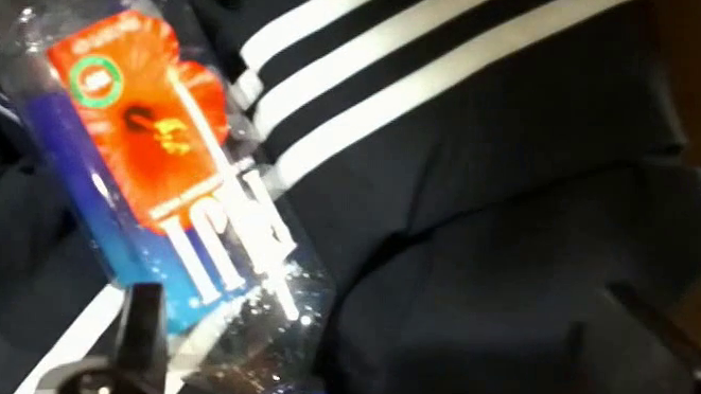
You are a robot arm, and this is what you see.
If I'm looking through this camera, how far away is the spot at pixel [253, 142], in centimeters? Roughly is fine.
Roughly 26cm from the viewpoint.
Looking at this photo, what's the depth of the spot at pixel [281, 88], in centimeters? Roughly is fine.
The spot at pixel [281, 88] sits about 26cm away.
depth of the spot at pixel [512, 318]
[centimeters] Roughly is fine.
It's 26cm away.
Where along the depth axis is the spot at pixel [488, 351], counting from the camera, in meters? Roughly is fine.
Roughly 0.26m.
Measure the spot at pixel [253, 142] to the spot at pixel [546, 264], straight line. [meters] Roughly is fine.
Somewhere around 0.10m.
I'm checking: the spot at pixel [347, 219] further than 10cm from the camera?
Yes
